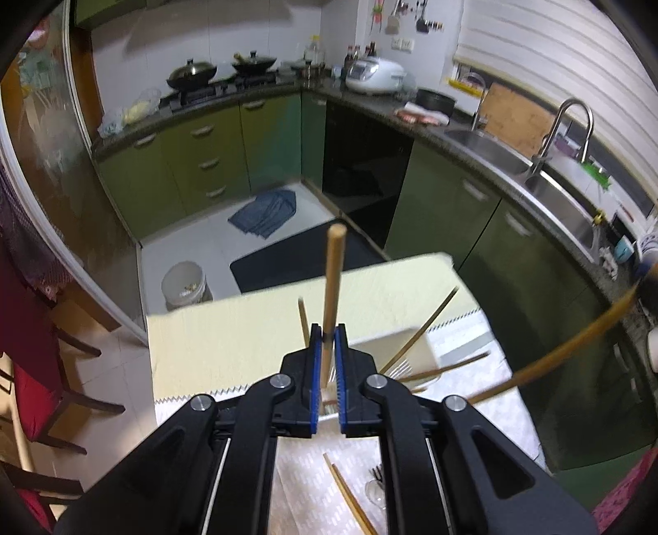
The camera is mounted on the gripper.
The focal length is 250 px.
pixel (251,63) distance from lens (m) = 1.086
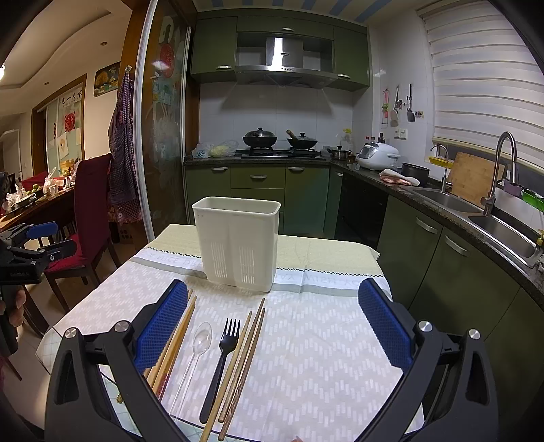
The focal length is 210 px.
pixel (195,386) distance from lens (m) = 0.195
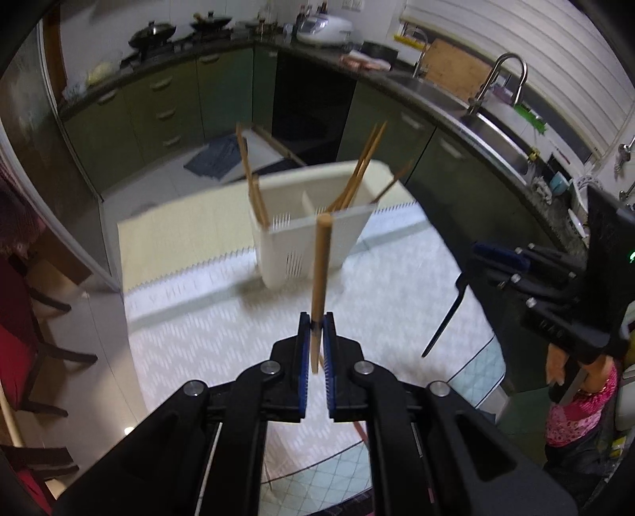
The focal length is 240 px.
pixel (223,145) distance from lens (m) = 1.589
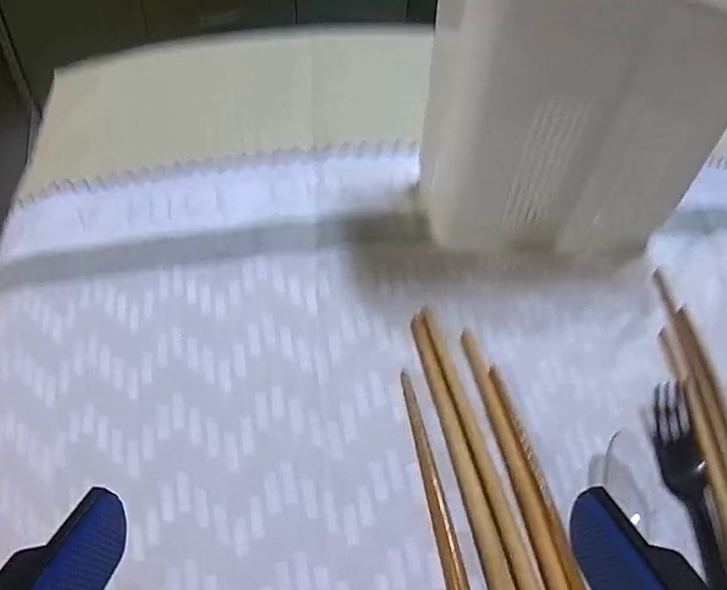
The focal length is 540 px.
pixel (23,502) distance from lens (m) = 0.180
